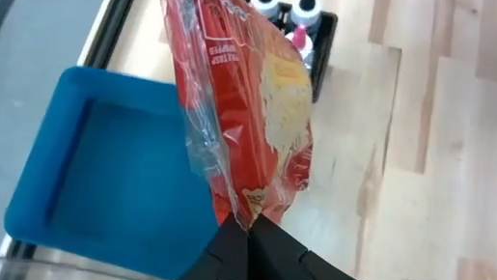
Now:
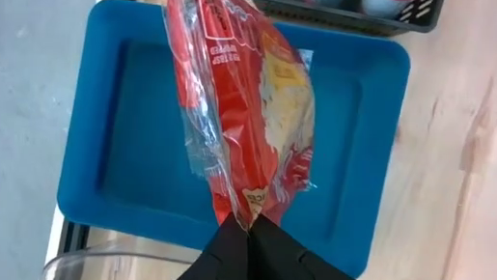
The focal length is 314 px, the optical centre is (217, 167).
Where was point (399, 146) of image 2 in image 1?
[306, 193]
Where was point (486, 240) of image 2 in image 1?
[383, 277]
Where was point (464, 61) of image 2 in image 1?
[353, 130]
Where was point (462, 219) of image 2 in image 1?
[362, 257]
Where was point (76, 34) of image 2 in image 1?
hidden
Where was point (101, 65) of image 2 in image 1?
[66, 115]
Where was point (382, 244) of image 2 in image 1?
hidden
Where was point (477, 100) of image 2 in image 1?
[365, 159]
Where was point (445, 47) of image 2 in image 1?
[338, 119]
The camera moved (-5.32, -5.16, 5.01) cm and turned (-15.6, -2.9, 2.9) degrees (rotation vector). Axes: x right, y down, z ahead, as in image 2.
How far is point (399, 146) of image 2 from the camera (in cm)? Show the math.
Same point in image 1: (306, 193)
Lens distortion: small
With the camera's turn undone = (306, 193) rotated by (15.6, 2.9, -2.9) degrees = (324, 101)
Disparity in x = 324 - 399 = -75 px
Pixels from centre = 324 - 217 = 107 px
Depth = (focal length * move right - pixels from centre * move ahead) / disparity = (314 * (-5.32) - 107 * 5.01) / (-75) = (-1670.48 - 536.07) / (-75) = -2206.55 / (-75) = 29.4 cm
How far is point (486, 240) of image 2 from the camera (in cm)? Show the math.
Same point in image 1: (383, 277)
Lens distortion: small
With the camera's turn undone = (383, 277) rotated by (15.6, 2.9, -2.9) degrees = (398, 181)
Disparity in x = 398 - 486 = -88 px
Pixels from centre = 398 - 217 = 181 px
Depth = (focal length * move right - pixels from centre * move ahead) / disparity = (314 * (-5.32) - 181 * 5.01) / (-88) = (-1670.48 - 906.81) / (-88) = -2577.29 / (-88) = 29.3 cm
